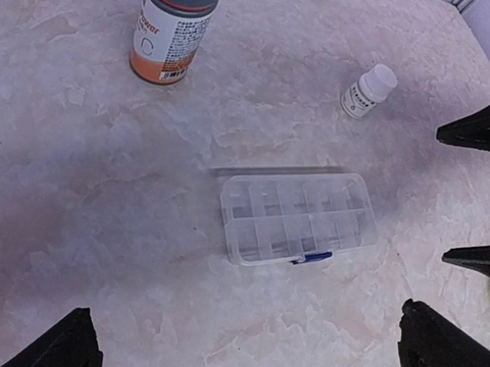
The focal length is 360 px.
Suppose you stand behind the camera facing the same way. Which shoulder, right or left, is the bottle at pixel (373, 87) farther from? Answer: left
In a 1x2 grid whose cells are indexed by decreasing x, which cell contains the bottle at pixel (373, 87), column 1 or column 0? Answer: column 0
